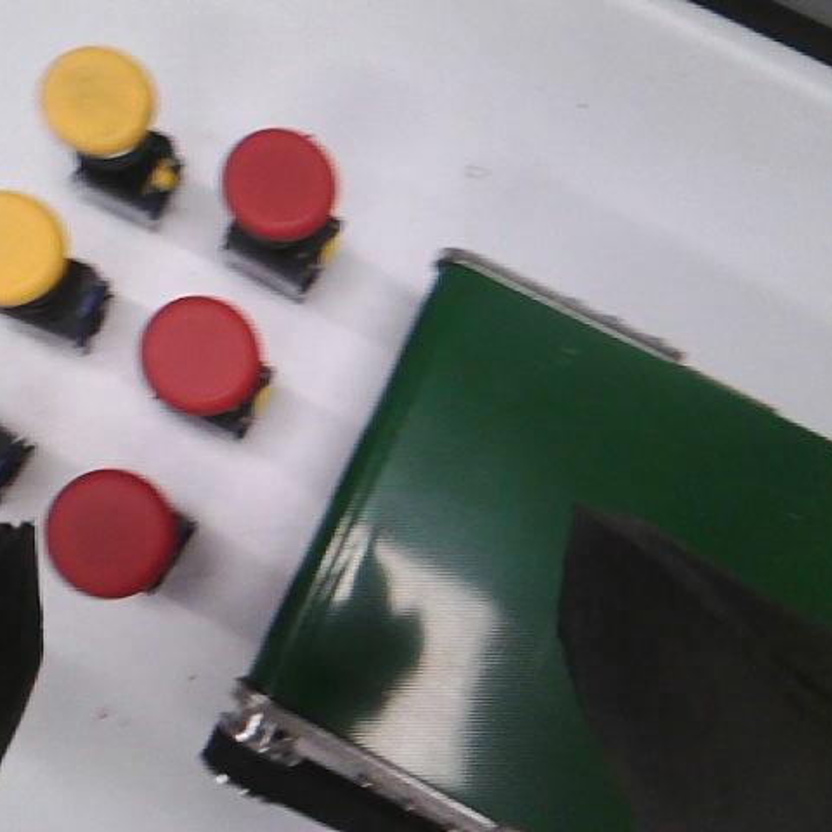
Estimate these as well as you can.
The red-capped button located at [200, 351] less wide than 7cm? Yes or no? yes
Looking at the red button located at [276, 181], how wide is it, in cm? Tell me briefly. For the red button located at [276, 181], the width is 3.6cm.
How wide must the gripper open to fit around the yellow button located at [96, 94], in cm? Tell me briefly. The span of the yellow button located at [96, 94] from edge to edge is 3.6cm.
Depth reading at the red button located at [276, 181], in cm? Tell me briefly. The red button located at [276, 181] is at a depth of 27.4cm.
